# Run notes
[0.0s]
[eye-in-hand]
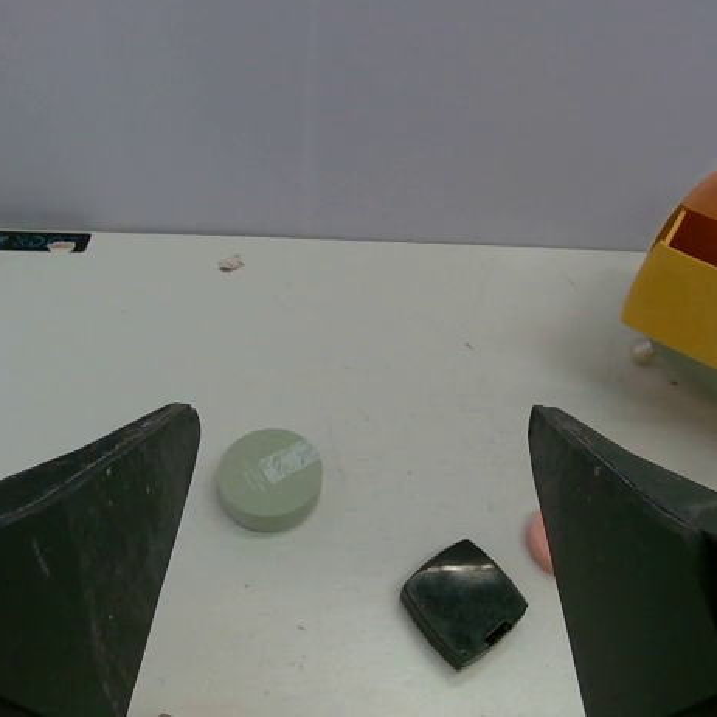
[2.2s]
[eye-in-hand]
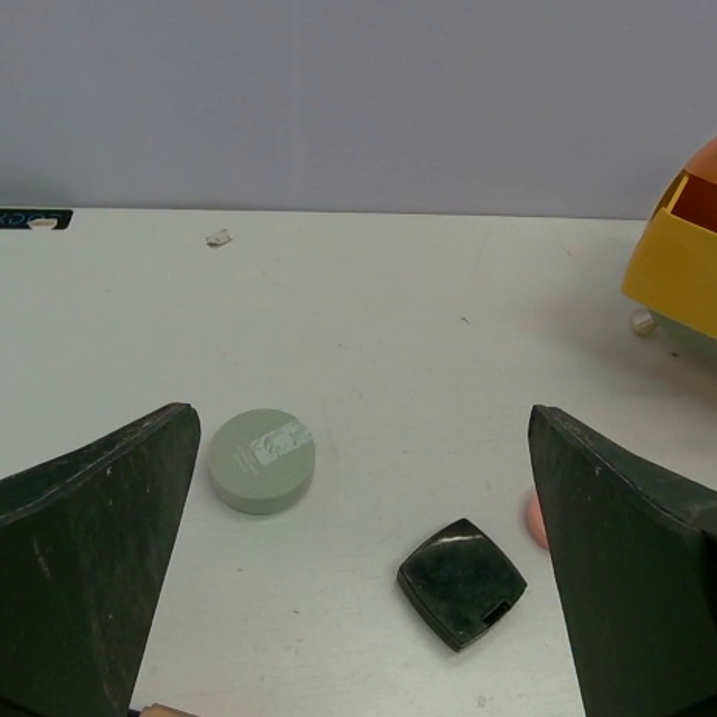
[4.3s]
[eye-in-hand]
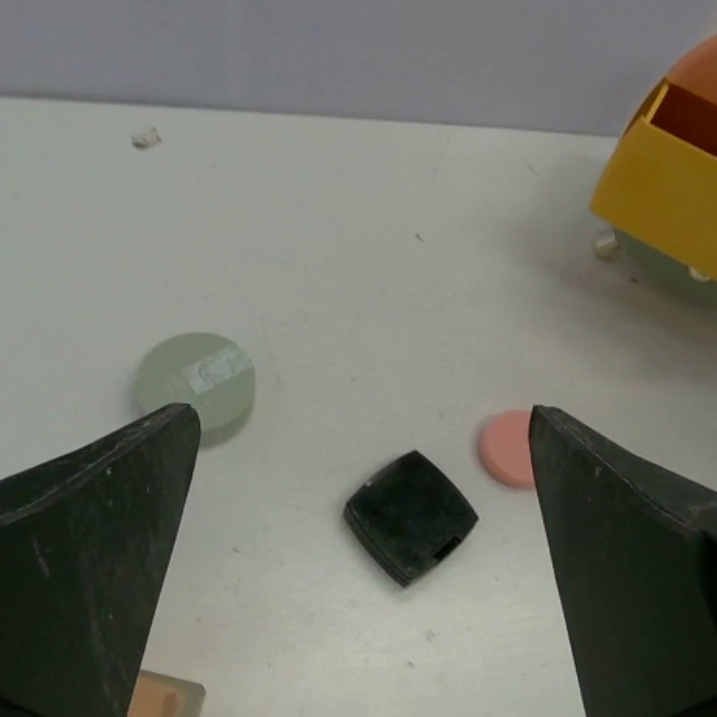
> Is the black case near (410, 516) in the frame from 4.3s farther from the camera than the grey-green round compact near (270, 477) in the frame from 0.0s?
No
